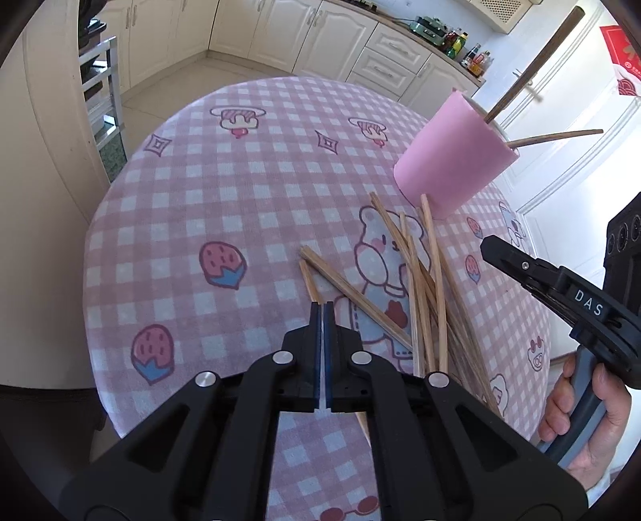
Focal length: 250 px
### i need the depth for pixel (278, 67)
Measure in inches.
59.6 inches

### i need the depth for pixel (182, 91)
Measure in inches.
45.6 inches

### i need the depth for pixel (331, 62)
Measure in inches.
55.4 inches

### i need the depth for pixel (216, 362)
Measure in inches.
4.3 inches

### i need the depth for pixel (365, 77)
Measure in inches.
56.5 inches

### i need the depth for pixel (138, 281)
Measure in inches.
4.3 inches

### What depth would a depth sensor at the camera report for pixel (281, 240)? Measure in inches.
6.2 inches

